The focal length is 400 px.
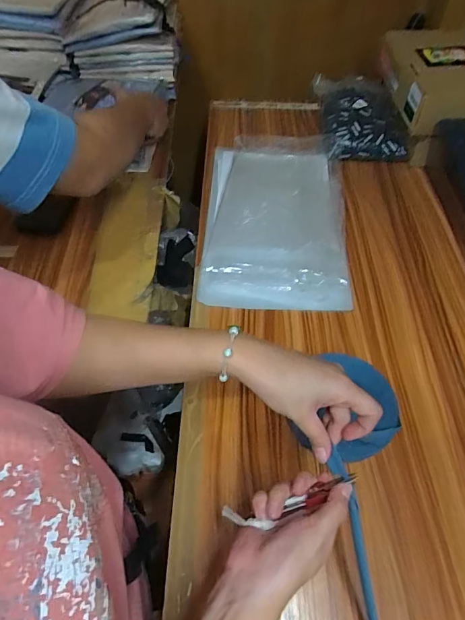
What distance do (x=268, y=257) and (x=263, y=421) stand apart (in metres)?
0.258

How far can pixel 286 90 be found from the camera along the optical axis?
4.884ft

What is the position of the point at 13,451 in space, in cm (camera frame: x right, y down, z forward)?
(-10.8, 7.0, 19.9)

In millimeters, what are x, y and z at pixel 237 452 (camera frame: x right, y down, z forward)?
(6, 172, 487)

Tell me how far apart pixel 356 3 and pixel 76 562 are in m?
1.466

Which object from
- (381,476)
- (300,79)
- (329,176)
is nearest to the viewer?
(381,476)

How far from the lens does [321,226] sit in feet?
2.199

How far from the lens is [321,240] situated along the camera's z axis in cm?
65.5

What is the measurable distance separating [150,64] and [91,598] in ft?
3.237

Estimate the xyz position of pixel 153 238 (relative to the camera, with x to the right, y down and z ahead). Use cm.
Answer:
(-13.3, -12.0, 68.0)

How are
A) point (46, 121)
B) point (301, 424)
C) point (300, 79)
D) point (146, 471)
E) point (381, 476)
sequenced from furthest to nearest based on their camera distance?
point (300, 79), point (146, 471), point (381, 476), point (46, 121), point (301, 424)

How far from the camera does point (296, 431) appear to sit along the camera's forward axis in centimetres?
48.8

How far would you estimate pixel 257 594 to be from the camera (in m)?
0.291

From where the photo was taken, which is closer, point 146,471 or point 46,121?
point 46,121

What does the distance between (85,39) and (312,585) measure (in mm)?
1050

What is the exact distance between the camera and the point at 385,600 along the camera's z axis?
0.404m

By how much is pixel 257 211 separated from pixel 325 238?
0.417 ft

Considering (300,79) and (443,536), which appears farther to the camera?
(300,79)

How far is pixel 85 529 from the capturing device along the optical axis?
8.54 inches

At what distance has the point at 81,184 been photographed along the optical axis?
1.660 ft

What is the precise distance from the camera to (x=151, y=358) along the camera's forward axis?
13.62 inches

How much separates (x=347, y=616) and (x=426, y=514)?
14.3 centimetres

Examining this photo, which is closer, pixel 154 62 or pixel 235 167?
pixel 235 167
